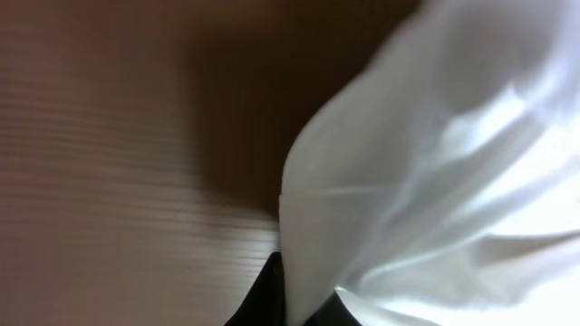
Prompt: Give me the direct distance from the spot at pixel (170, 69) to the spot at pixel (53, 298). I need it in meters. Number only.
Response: 0.103

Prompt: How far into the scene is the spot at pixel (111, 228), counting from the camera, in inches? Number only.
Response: 4.2

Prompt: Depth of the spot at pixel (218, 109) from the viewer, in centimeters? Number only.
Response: 9.6

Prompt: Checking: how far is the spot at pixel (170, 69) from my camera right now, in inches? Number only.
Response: 3.6

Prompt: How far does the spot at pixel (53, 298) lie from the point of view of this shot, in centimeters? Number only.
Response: 11.5

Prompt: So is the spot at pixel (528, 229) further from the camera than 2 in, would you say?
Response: Yep

